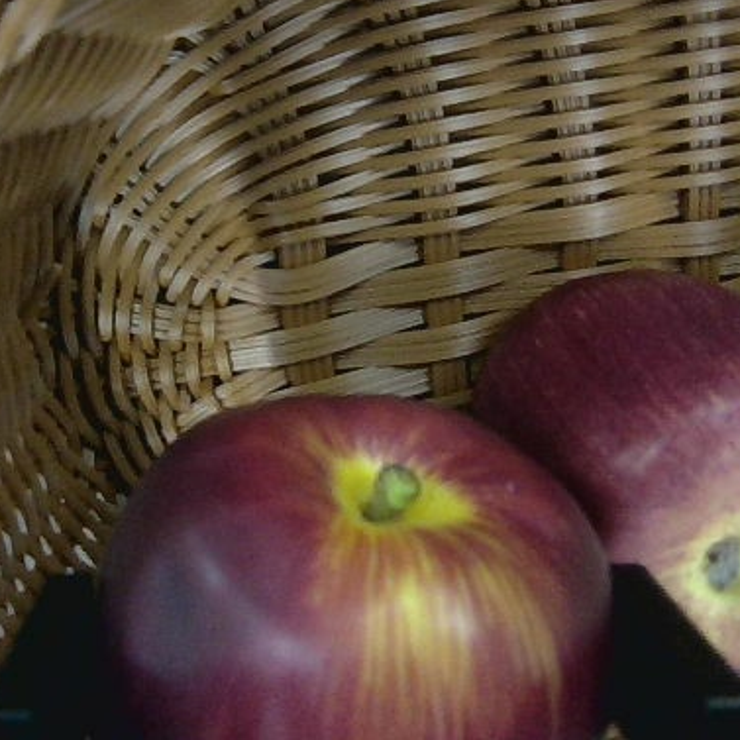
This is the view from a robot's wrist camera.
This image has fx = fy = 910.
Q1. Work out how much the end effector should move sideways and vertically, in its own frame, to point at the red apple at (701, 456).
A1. Move 0.066 metres right and 0.023 metres up.

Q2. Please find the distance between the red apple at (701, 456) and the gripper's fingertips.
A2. It measures 0.070 metres.

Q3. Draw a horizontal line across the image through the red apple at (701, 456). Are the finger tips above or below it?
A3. In the image, the finger tips are below the red apple at (701, 456).

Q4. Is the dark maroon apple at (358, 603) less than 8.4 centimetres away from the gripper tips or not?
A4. Yep

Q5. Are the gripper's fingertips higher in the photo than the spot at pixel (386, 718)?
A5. Yep.

